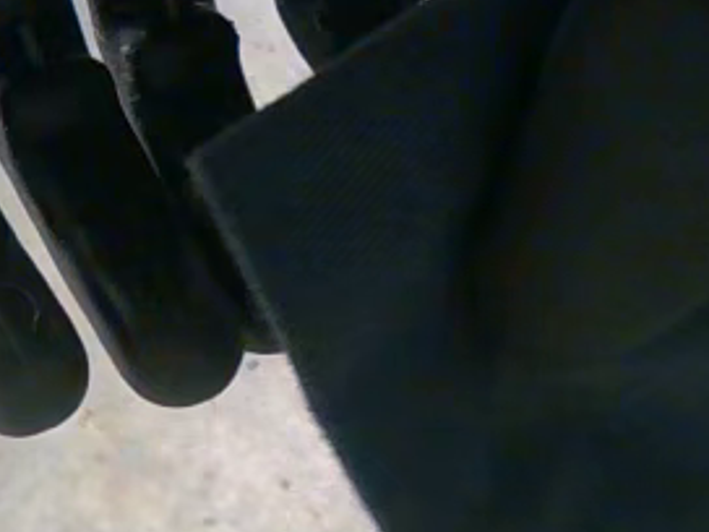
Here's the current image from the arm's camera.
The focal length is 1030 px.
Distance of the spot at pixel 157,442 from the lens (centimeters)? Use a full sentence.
The depth of the spot at pixel 157,442 is 75.4 centimeters.
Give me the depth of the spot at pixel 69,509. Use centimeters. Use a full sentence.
Measured from the camera, the spot at pixel 69,509 is 74.6 centimeters away.
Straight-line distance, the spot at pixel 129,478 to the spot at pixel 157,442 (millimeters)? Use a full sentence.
The straight-line distance between the spot at pixel 129,478 and the spot at pixel 157,442 is 35 millimeters.
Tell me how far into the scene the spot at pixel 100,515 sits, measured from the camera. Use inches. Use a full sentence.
From where the picture was taken, the spot at pixel 100,515 is about 28.9 inches away.
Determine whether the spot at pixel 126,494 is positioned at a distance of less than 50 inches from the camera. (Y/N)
Y
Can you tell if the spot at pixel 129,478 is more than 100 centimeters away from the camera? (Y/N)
N
